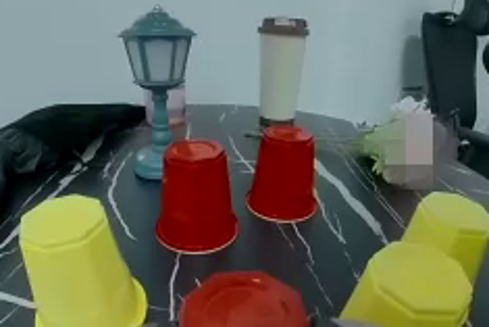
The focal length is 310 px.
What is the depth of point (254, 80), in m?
0.873
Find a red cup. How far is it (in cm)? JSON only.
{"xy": [196, 223], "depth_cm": 24.5}
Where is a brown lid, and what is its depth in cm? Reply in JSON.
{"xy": [279, 28], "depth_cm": 48.7}
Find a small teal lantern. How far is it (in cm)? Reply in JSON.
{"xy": [155, 42], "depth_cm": 30.1}
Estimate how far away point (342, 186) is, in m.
0.365
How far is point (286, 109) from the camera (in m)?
0.561
